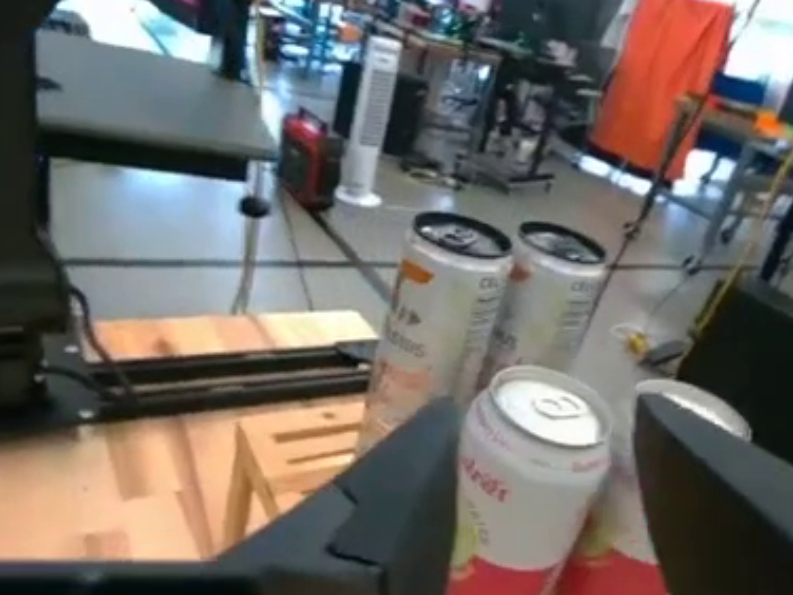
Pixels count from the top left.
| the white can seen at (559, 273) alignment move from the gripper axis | right 2.7 centimeters, down 5.9 centimeters |
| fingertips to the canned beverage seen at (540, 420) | 18.2 centimeters |
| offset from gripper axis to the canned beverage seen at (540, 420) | right 1.1 centimeters, down 9.3 centimeters |
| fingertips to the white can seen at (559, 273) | 26.3 centimeters |
